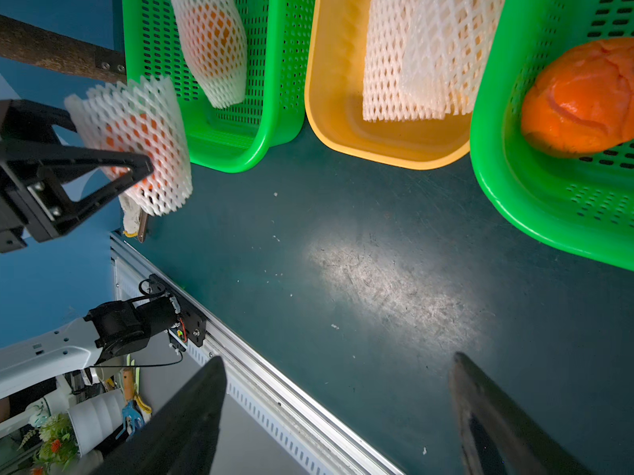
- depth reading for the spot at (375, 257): 12 in
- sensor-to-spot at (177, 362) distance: 26 in
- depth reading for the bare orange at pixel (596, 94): 5 in
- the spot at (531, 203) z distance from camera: 6 in
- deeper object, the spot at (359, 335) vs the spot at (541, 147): The spot at (359, 335)
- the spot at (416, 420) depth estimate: 13 in
